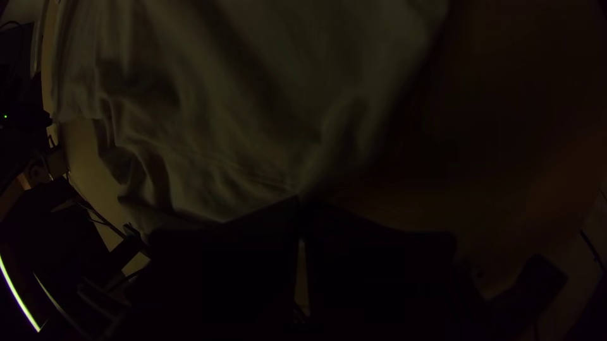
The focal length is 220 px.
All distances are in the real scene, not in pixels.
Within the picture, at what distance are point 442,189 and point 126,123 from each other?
216 mm

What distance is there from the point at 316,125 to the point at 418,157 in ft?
0.188

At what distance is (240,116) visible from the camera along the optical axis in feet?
0.346

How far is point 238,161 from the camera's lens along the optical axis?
0.117 meters

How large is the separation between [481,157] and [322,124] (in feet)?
0.311

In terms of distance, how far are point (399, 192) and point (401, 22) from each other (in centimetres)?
8.9

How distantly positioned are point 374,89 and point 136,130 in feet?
0.508

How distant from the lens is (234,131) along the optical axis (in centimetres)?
11.0

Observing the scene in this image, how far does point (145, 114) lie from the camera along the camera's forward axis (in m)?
0.118

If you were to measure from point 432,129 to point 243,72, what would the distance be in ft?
0.321

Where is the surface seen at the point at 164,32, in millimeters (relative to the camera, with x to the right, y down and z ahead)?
(-81, -65, 96)

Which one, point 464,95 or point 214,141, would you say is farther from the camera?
point 214,141

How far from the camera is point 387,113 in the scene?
0.289 ft

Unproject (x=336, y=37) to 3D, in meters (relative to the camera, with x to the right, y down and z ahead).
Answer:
(0.014, -0.044, 0.082)

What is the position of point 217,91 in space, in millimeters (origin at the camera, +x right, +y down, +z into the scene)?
(-43, -27, 102)

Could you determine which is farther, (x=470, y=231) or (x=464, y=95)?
(x=470, y=231)

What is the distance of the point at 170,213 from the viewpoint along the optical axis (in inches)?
5.69

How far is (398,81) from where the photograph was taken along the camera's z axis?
0.264ft

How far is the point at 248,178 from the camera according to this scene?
0.118m

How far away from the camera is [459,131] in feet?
0.304
